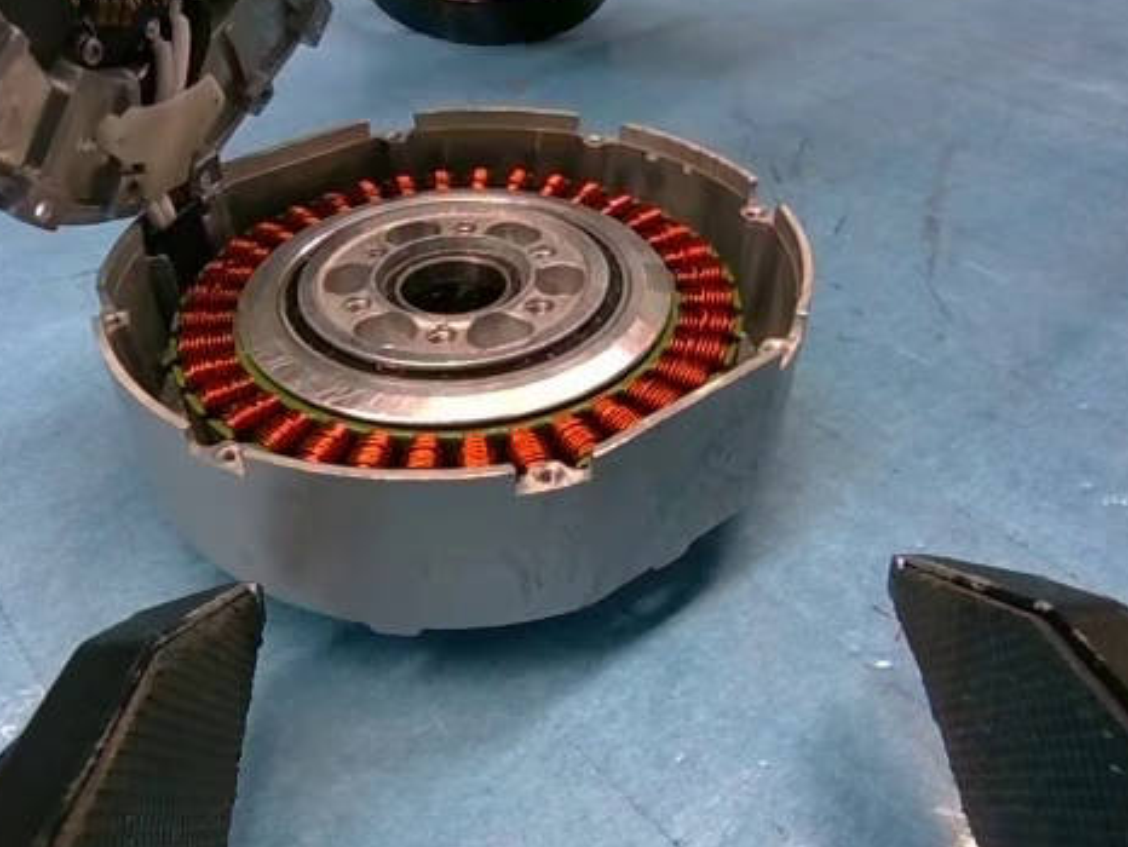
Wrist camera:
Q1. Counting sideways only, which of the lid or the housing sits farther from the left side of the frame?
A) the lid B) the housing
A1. B

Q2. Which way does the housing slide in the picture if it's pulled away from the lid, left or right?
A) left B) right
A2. B

